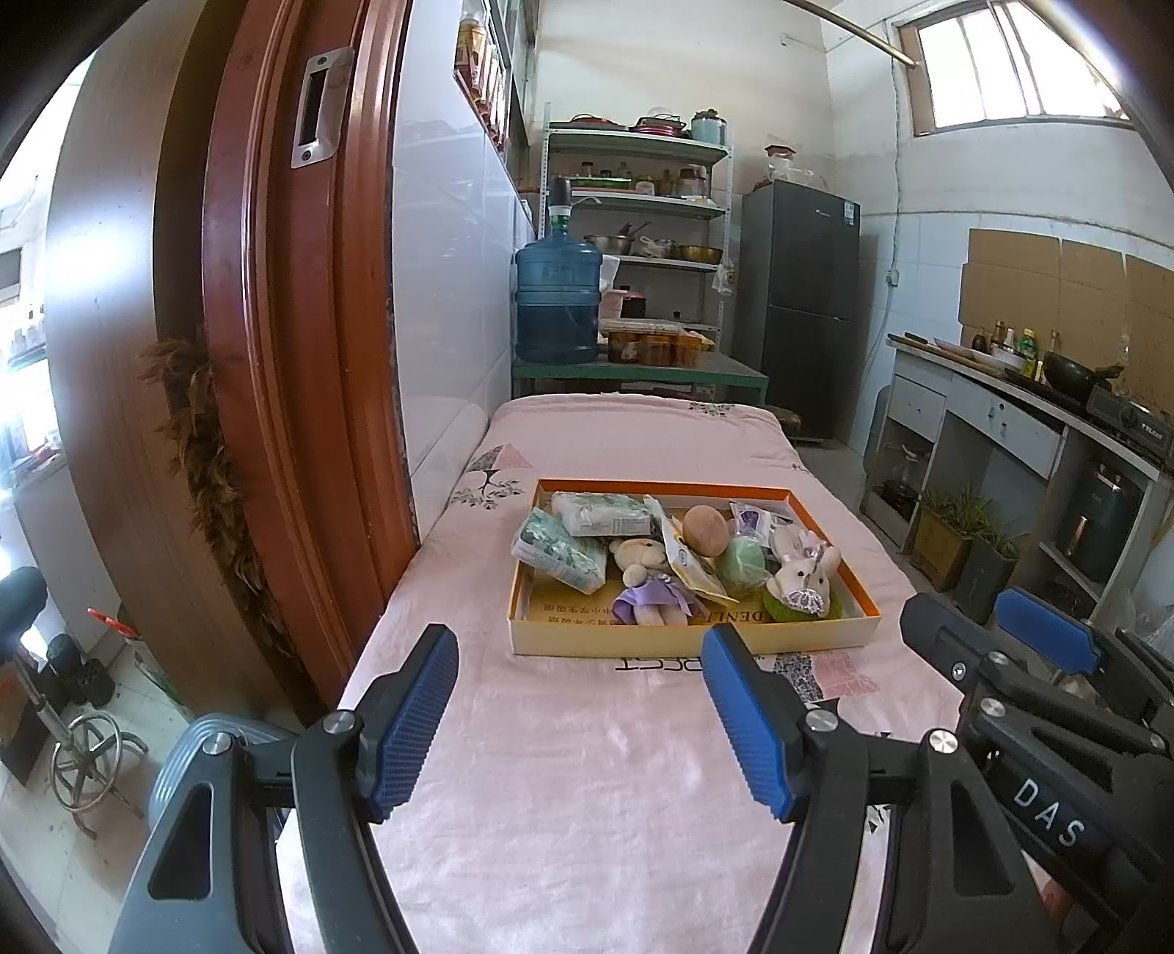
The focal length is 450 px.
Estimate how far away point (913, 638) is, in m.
0.11
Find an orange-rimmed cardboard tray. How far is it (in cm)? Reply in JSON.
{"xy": [683, 641], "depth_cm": 31.0}
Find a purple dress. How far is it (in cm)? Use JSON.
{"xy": [654, 588], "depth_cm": 33.8}
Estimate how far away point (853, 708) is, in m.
0.27
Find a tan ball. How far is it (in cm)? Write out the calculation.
Position in the image: (705, 529)
Opposite edges: (686, 513), (725, 548)
Size in the image = √((725 - 686)² + (548 - 513)²) = 52 px
Real size ≈ 4.6 cm
Distance = focal length · real size / size in the image = 450 · 4.6 / 52 = 39.8 cm
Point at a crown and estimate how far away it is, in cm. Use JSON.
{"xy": [803, 601], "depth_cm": 30.6}
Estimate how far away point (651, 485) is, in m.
0.50
